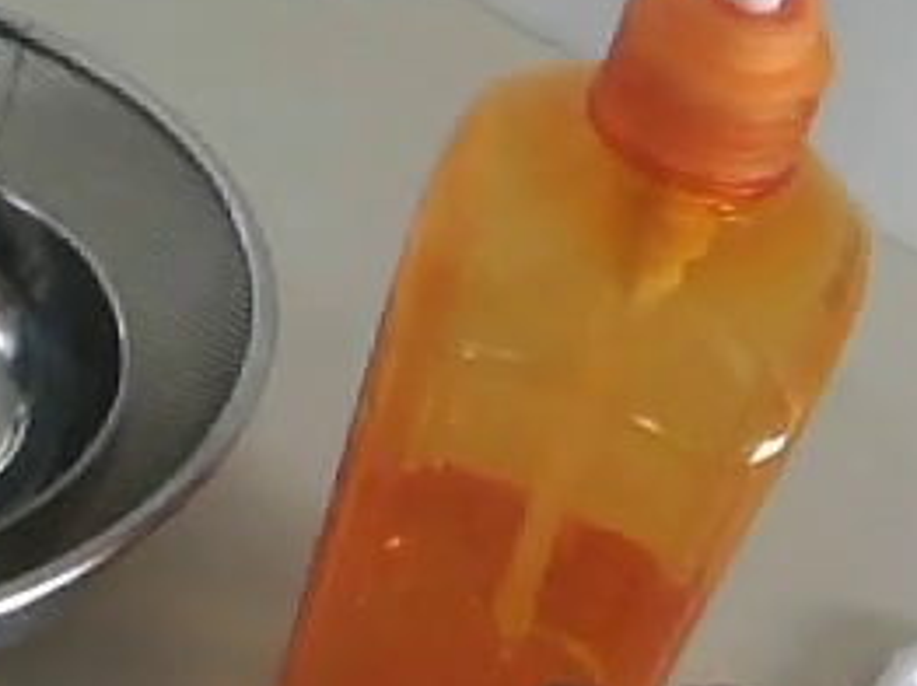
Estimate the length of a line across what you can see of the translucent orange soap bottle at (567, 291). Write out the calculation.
Actual size ~ 7.3 cm
Endpoints: (407, 250), (834, 360)
Size in the image = sqrt((834 - 407)**2 + (360 - 250)**2) = 441 px
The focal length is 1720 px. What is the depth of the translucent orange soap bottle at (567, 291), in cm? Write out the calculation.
Distance = focal length * actual size / size in the image = 1720 * 7.3 / 441 = 28.5 cm
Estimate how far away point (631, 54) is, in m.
0.258
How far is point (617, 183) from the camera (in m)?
0.271
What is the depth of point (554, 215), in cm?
27.4
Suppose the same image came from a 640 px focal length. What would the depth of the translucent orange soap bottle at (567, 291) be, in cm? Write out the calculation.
Distance = focal length * actual size / size in the image = 640 * 7.3 / 441 = 10.6 cm
